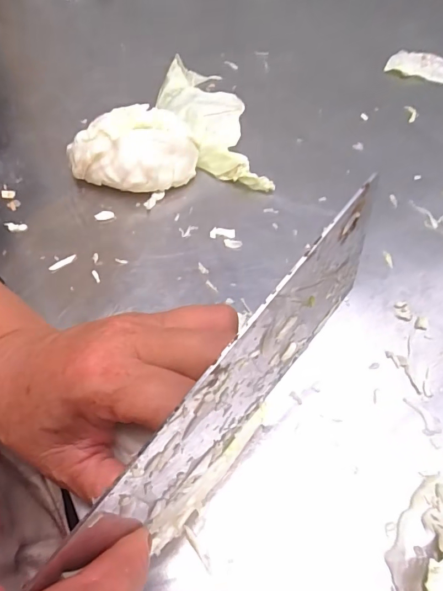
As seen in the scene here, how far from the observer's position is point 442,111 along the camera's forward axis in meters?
0.391

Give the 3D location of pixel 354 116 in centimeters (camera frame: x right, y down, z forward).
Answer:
(11.5, -15.4, 38.2)

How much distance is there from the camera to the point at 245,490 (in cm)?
19.7

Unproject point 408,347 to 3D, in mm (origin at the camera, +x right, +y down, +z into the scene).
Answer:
(109, 31, 248)

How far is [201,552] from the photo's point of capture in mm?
181

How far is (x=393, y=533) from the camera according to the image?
0.189 meters

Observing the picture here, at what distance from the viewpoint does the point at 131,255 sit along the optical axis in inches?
11.16

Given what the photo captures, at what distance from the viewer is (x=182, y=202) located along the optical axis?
31.4 cm

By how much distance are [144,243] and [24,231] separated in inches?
3.50

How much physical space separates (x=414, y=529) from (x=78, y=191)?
301 mm

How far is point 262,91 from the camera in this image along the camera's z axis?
422 millimetres

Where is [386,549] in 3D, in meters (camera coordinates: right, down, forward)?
(0.075, 0.117, 0.185)

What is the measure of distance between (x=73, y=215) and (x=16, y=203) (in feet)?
0.160

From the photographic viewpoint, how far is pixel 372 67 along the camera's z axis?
1.416 ft

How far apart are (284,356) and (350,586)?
109mm

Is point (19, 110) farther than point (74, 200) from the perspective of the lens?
Yes

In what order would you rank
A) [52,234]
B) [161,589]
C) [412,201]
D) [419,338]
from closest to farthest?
1. [161,589]
2. [419,338]
3. [52,234]
4. [412,201]

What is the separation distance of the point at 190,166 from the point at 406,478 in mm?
248

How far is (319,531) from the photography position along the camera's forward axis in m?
0.190

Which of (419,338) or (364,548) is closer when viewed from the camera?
(364,548)

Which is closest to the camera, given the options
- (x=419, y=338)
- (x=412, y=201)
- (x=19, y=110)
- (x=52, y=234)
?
(x=419, y=338)

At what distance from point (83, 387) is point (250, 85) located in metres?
0.368
